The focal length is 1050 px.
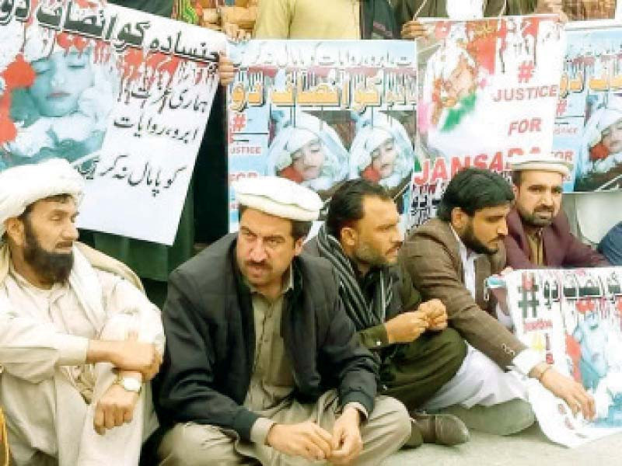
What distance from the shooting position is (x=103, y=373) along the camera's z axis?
11.5ft

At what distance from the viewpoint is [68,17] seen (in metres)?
4.61

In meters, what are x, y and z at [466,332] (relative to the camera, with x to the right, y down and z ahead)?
(0.68, 0.43, 4.56)

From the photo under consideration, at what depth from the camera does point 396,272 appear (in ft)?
14.8

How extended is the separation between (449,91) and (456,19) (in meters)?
0.38

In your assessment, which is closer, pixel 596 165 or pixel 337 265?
pixel 337 265

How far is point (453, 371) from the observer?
14.8ft

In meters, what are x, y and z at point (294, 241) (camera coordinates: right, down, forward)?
(-0.06, 0.03, 3.76)

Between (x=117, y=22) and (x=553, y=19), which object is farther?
(x=553, y=19)

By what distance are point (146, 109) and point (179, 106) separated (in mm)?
168

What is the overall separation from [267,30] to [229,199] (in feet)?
2.92

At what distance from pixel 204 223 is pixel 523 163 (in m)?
1.68

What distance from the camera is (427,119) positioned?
5.48 meters

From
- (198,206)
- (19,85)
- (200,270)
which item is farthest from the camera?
(198,206)

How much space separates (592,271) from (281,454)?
2.09 metres

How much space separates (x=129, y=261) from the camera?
4.95 m

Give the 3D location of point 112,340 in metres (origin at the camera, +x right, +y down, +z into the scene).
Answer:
(-0.67, 0.36, 3.54)

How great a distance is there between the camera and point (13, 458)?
135 inches

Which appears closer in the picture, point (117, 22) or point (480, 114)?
point (117, 22)

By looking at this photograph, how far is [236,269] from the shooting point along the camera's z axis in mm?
3779

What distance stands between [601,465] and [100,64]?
278 cm

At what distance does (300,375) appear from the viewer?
383cm

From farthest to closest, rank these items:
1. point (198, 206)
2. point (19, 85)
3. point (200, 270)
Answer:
point (198, 206)
point (19, 85)
point (200, 270)
